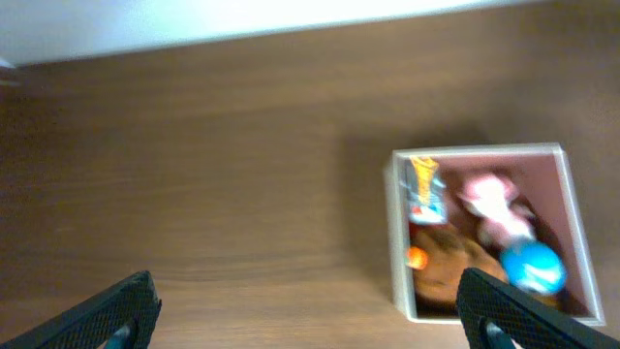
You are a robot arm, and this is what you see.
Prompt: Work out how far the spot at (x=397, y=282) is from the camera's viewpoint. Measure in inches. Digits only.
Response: 16.8

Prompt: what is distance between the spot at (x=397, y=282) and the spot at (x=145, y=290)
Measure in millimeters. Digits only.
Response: 391

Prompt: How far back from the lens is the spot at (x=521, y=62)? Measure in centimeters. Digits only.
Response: 49.3

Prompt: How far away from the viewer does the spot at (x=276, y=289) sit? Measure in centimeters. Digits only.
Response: 44.1

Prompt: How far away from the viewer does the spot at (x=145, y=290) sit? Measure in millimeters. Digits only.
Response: 90

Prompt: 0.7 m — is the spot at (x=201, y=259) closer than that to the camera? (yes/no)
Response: Yes.

